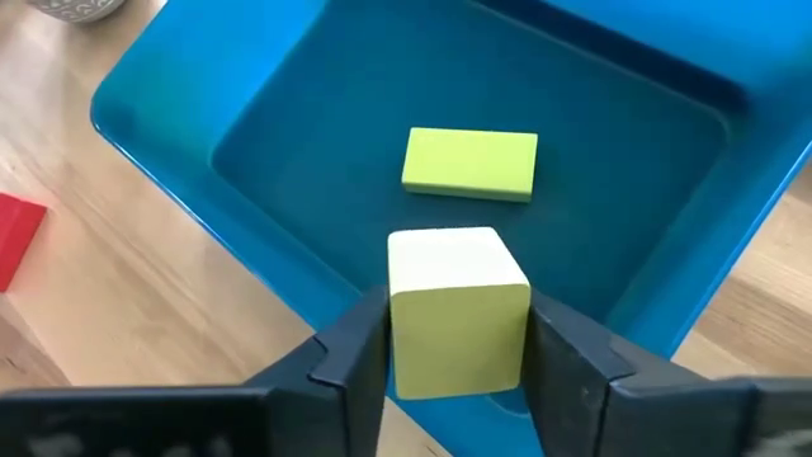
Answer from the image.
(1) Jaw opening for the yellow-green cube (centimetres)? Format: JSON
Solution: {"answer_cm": 3.0}
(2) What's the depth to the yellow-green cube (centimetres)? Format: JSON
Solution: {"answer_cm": 8.9}
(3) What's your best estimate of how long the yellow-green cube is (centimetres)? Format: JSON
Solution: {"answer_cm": 4.2}
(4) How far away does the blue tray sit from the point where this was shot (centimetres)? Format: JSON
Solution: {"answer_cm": 23.0}
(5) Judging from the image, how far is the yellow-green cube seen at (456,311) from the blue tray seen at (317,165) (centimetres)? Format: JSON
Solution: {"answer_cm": 16.3}
